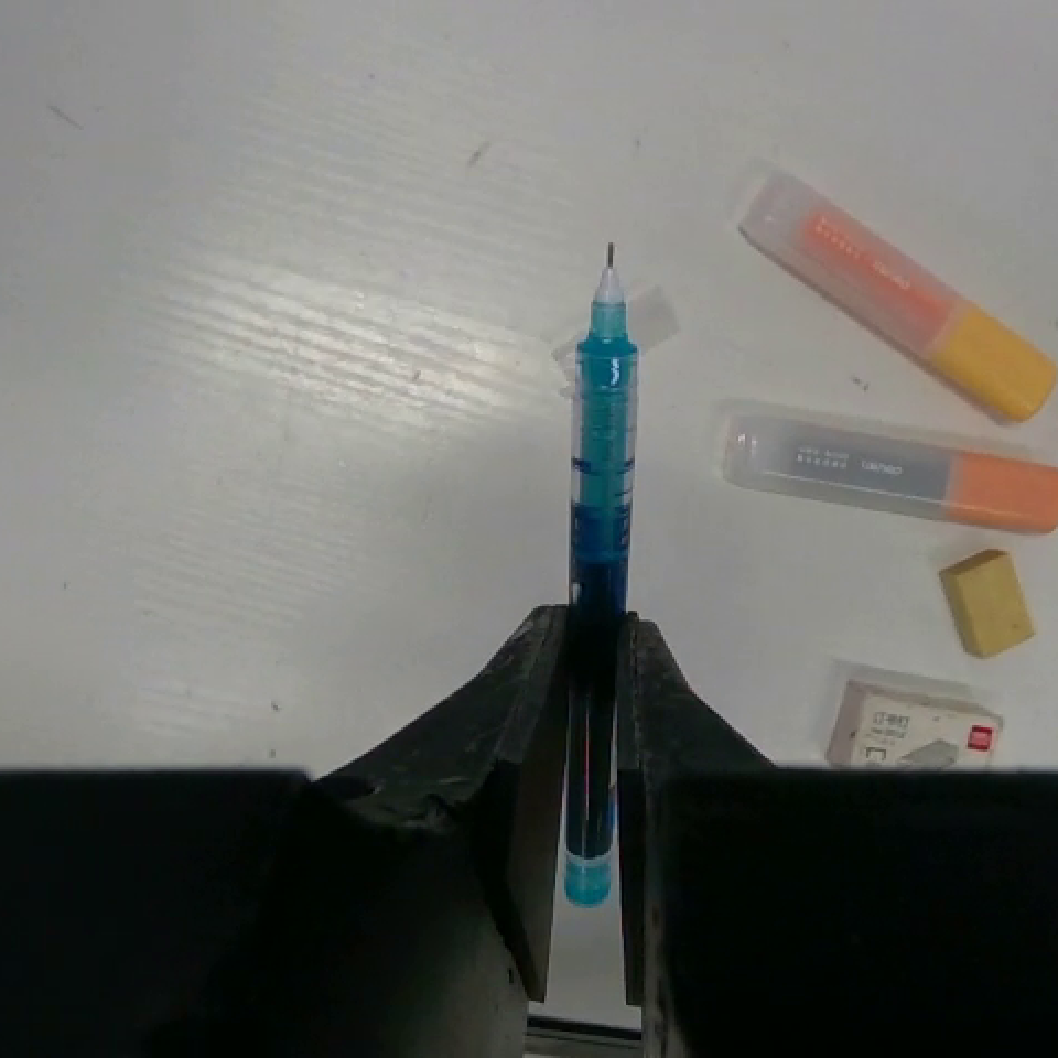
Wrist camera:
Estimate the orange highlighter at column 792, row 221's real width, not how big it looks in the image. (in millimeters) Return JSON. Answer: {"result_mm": 23}
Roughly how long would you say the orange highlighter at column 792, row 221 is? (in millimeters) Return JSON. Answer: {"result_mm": 117}
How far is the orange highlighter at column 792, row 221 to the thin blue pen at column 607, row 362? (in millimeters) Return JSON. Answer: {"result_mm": 177}
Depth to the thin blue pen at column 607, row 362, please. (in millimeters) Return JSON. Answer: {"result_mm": 120}
